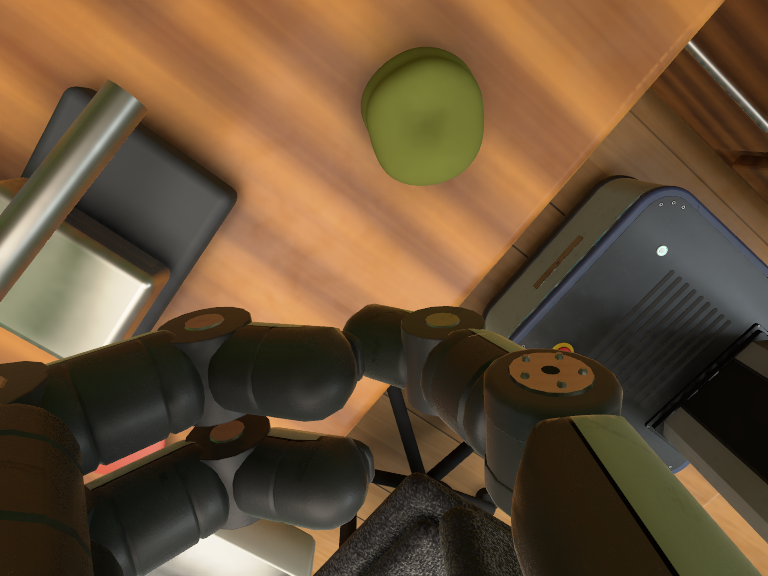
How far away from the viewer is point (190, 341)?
9.7 centimetres

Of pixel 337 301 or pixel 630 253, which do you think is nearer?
pixel 337 301

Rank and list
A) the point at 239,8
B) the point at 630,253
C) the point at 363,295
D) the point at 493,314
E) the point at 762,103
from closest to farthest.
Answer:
the point at 239,8
the point at 363,295
the point at 762,103
the point at 630,253
the point at 493,314

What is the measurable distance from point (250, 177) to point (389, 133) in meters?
0.117

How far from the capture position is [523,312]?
0.951m

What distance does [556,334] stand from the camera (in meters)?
0.920

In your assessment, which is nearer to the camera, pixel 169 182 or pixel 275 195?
pixel 169 182

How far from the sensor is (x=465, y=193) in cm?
34.3

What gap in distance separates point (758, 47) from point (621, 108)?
1.580 ft

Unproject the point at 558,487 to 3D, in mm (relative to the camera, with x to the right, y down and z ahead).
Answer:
(27, 30, 70)

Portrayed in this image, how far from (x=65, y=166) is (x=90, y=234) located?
0.081 meters

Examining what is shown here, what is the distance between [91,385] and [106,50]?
30.7 cm

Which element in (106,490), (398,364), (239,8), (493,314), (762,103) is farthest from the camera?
(493,314)

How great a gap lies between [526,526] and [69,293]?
31.3cm

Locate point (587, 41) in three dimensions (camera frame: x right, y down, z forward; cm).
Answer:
(13.8, -16.8, 31.2)

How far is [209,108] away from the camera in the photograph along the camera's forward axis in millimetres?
317

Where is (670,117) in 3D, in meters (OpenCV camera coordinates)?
(0.649, -0.386, 1.038)

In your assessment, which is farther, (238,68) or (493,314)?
(493,314)

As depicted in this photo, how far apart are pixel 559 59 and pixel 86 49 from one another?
0.317 meters

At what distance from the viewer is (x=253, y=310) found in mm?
368

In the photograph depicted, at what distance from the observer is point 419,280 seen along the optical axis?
364mm

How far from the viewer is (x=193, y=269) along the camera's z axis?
0.355m

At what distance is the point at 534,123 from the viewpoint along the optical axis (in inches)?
12.91
